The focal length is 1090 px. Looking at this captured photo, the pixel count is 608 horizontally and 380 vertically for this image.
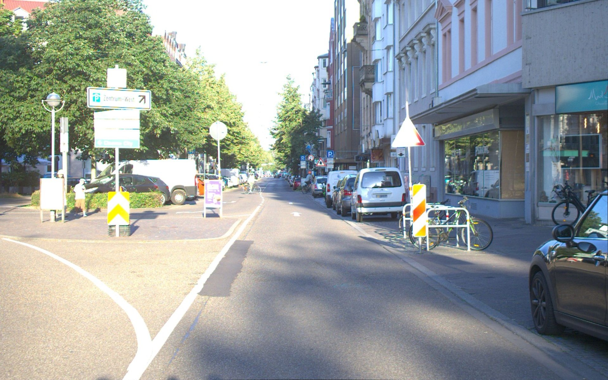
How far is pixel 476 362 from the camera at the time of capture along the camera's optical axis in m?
8.98

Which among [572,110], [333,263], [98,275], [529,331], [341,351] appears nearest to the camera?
[341,351]

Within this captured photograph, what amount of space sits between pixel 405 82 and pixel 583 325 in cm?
5405

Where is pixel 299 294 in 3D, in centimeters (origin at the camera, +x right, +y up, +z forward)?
(-3, -140, 1401)

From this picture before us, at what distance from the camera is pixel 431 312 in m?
12.4

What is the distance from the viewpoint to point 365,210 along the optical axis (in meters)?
36.4

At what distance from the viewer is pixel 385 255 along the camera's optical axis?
2138 cm

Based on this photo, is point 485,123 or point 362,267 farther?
point 485,123

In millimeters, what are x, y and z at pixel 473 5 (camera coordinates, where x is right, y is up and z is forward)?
(6393, 6674, 40388)

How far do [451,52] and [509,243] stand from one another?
23528mm

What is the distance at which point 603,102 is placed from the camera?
86.5ft

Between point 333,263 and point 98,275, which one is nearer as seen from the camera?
point 98,275

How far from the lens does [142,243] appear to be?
77.4 feet

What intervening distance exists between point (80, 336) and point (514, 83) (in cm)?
2479

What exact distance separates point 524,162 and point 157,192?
1815 cm

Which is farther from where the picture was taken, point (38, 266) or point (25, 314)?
point (38, 266)

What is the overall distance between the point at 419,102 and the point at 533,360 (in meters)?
49.3

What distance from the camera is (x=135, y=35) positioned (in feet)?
188

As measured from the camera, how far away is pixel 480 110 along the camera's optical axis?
3627cm

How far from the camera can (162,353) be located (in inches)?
368

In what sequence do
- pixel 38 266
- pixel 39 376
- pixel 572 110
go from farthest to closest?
pixel 572 110 → pixel 38 266 → pixel 39 376

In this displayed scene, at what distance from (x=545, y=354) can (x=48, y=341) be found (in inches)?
177

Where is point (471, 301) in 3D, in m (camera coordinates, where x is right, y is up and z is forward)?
(2.11, -1.43, 13.49)
